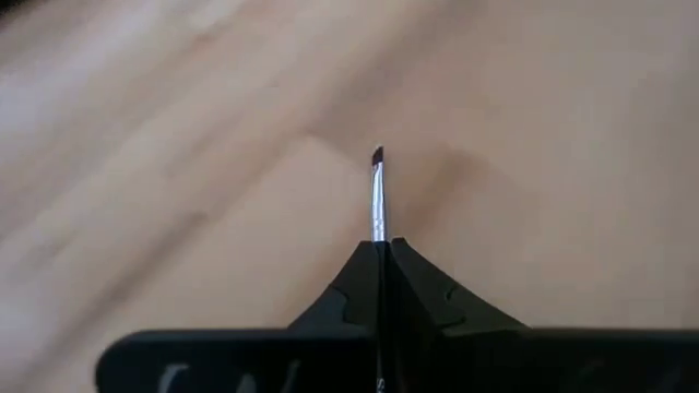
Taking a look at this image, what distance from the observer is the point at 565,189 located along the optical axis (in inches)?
3.53

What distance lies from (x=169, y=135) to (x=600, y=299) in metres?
0.132

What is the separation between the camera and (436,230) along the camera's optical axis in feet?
0.301

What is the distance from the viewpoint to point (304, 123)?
0.112 meters

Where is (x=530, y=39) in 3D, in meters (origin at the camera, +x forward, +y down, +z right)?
(0.110, -0.050, 0.056)

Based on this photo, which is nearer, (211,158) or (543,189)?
(543,189)

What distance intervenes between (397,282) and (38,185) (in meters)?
0.127

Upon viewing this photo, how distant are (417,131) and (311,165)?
33mm

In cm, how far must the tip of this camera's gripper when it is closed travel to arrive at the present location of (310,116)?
5.1

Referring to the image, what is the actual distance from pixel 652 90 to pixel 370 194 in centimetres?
8.2

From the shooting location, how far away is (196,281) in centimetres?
9.7

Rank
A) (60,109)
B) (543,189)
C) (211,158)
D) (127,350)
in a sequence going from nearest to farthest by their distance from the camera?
1. (127,350)
2. (543,189)
3. (211,158)
4. (60,109)

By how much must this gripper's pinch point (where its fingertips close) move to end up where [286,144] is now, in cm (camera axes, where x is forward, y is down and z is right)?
(0.0, -3.6, -3.0)

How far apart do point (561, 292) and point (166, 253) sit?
0.105 meters

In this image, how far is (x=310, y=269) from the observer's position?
9.4 cm

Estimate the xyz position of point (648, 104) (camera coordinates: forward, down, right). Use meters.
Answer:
(0.095, -0.026, 0.080)

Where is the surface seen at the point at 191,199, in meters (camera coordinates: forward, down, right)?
(0.108, 0.000, -0.049)

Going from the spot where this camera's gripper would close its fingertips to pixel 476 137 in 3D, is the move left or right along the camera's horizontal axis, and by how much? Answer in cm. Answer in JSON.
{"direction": "right", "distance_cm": 2.5}

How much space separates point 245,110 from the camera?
11.8 centimetres

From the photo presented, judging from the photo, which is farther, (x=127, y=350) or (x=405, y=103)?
(x=405, y=103)

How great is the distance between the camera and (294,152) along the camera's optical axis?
0.355 feet

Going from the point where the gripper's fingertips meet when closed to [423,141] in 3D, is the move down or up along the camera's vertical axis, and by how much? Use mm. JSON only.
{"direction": "up", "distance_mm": 36}

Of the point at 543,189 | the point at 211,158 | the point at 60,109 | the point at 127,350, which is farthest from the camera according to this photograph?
the point at 60,109

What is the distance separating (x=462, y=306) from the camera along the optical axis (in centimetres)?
6.7

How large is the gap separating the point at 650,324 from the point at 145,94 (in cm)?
16.4

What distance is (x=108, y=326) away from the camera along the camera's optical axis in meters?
0.097
